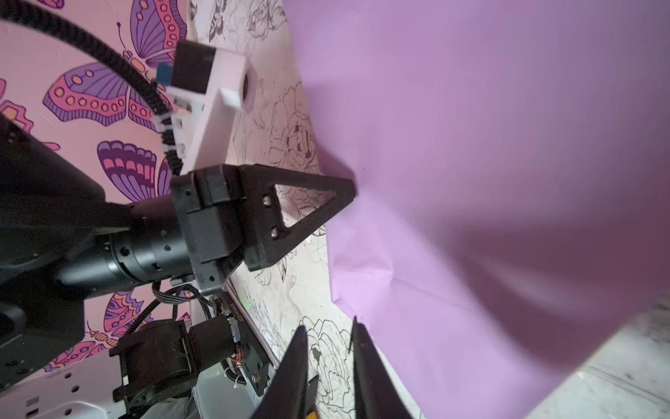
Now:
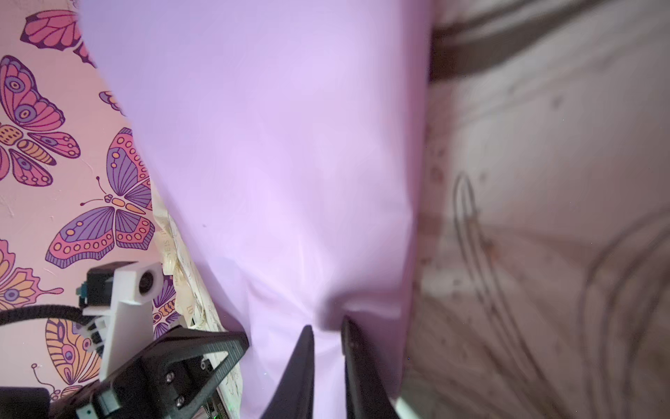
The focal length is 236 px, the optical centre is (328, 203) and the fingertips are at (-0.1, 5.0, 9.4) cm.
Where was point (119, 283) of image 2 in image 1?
[222, 66]
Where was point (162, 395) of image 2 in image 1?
[256, 217]
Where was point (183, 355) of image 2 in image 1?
[285, 181]
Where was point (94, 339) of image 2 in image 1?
[166, 139]
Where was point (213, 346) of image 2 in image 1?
[314, 186]
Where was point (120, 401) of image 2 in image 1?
[229, 191]
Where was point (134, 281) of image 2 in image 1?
[241, 71]
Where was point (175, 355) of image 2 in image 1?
[276, 177]
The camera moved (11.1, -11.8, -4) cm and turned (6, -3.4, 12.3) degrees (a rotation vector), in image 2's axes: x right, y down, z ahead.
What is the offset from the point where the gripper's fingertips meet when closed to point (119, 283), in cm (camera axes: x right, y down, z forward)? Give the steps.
Same point in image 1: (222, 66)
Lens distortion: small
Corrected for the turn = (222, 66) rotated by (-6, 3.4, -12.3) degrees = (221, 122)
Shift in y = 122 − 283 = -161 px
Pixels from centre = 122 − 203 = -81 px
Depth = (focal length × move down − pixels from centre × move ahead) / shift = (236 × (-11.8) − (-81) × (-4)) / (-161) = (-2784.8 − 324) / (-161) = -3108.8 / (-161) = 19.3 cm
Right of the camera ≈ -17.1 cm
Down from the camera ≈ 6.1 cm
Offset = (right, down, depth) − fingertips = (-17.1, 6.1, 19.3) − (-0.1, 5.0, 9.4) = (-17.0, 1.1, 9.9) cm
Would closing now pinch that exact spot? no
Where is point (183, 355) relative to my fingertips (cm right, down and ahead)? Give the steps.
Same point in image 1: (285, 181)
Lens distortion: small
Corrected for the turn = (285, 181) rotated by (-6, 3.4, -12.3) degrees = (298, 214)
Shift in y = 214 − 355 = -141 px
Pixels from centre = 214 − 203 = 11 px
Depth = (focal length × move down − pixels from centre × move ahead) / shift = (236 × (-11.8) − 11 × (-4)) / (-141) = (-2784.8 − (-44)) / (-141) = -2740.8 / (-141) = 19.4 cm
Right of the camera ≈ -12.0 cm
Down from the camera ≈ 11.7 cm
Offset = (right, down, depth) − fingertips = (-12.0, 11.7, 19.4) − (-0.1, 5.0, 9.4) = (-11.9, 6.7, 10.0) cm
Would closing now pinch that exact spot? no
